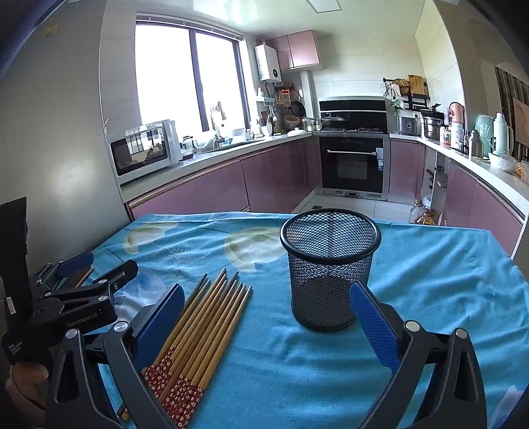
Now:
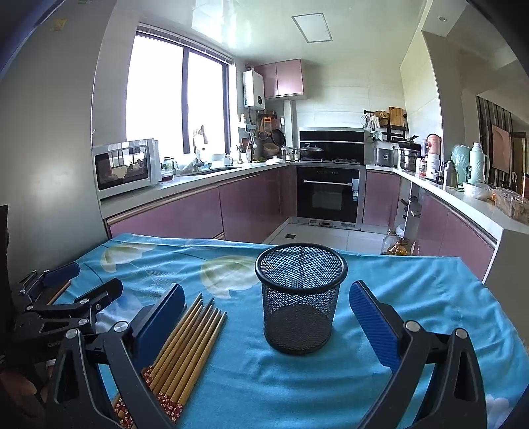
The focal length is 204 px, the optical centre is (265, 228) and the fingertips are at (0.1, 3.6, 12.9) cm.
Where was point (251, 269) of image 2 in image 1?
[277, 239]
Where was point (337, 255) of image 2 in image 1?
[368, 221]
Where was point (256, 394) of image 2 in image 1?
[281, 376]
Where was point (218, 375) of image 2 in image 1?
[242, 355]
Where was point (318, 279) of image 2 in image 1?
[348, 247]
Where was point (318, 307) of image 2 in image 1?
[350, 279]
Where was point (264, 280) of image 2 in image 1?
[290, 249]
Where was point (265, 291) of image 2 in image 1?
[293, 262]
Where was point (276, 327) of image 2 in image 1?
[304, 301]
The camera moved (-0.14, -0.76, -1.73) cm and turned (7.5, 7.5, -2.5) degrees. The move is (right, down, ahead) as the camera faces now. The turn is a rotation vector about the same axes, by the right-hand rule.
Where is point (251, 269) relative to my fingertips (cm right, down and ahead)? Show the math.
Same point in image 1: (277, 239)
Lens distortion: small
Without the rotation = (277, 239) rotated by (-7.5, -7.5, 2.5) degrees = (249, 266)
Parallax in y = 266 - 269 = -3 px, too small to triangulate
Depth by eye ≈ 35.9 cm
Right of the camera = (x - centre x) · depth / focal length = (251 - 265) · 35.9 / 204 = -2.5 cm
Down from the camera = (y - centre y) · depth / focal length = (269 - 228) · 35.9 / 204 = 7.2 cm
From the fingertips = (right, down, depth) - fingertips = (-2.5, 7.2, 35.9) - (0.1, 3.6, 12.9) = (-2.6, 3.6, 23.0) cm
Between the fingers? no
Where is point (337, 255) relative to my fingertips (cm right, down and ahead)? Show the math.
Same point in image 1: (368, 221)
Lens distortion: small
Without the rotation = (368, 221) rotated by (-7.5, -7.5, 2.5) degrees = (336, 251)
Parallax in y = 251 - 255 = -4 px, too small to triangulate
Depth by eye ≈ 20.4 cm
Right of the camera ≈ 7.5 cm
Down from the camera ≈ 2.8 cm
From the fingertips = (right, down, depth) - fingertips = (7.5, 2.8, 20.4) - (0.1, 3.6, 12.9) = (7.4, -0.8, 7.5) cm
Between the fingers? no
